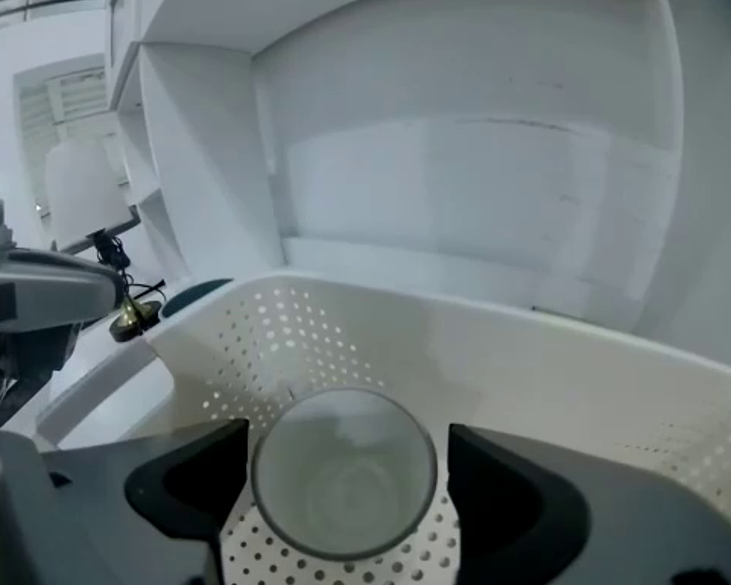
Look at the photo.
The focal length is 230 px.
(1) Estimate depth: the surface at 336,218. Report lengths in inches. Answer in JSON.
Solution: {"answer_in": 17.9}
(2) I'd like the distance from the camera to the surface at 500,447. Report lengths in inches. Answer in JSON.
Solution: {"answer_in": 2.4}
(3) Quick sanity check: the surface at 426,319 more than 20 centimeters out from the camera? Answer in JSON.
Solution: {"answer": false}
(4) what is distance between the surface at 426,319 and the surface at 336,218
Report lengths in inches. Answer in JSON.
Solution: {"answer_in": 15.2}
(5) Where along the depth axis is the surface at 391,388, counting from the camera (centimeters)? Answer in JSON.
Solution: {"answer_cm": 14.4}
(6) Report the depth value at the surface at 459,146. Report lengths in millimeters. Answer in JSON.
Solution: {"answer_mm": 294}
